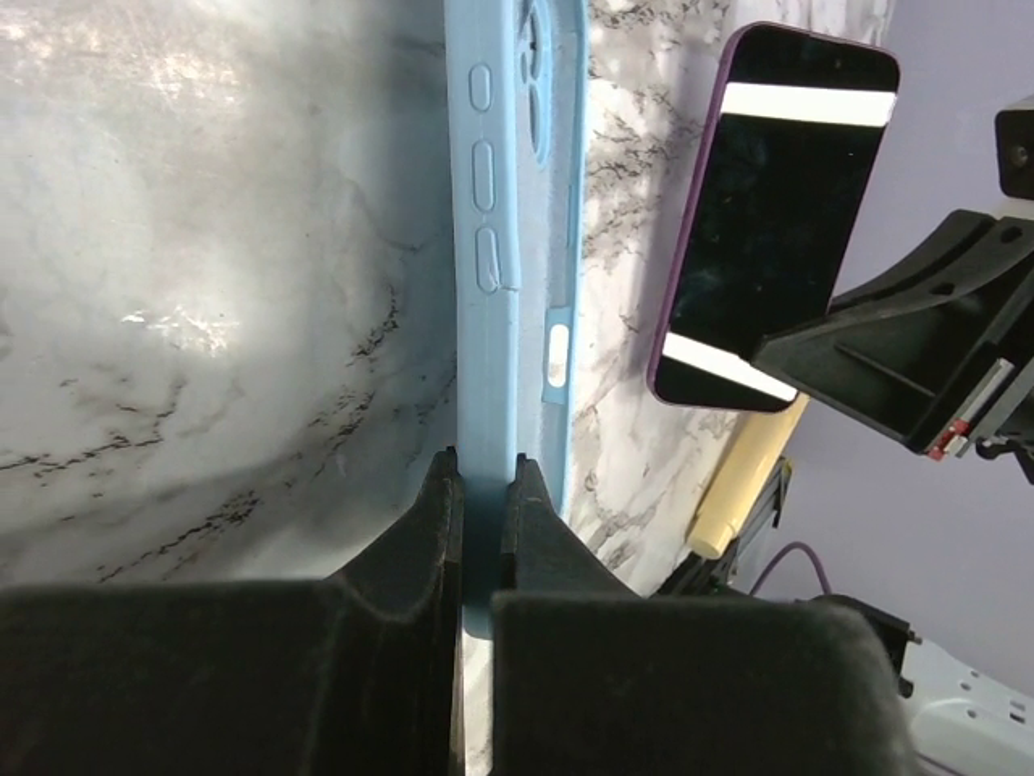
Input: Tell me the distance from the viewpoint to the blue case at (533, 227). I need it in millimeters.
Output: Looks like 164 millimeters.
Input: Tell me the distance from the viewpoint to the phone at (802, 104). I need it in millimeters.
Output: Looks like 231 millimeters.
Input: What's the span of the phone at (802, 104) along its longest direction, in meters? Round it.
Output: Around 0.14 meters long.
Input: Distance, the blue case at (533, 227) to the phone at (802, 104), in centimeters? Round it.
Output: roughly 14 centimeters
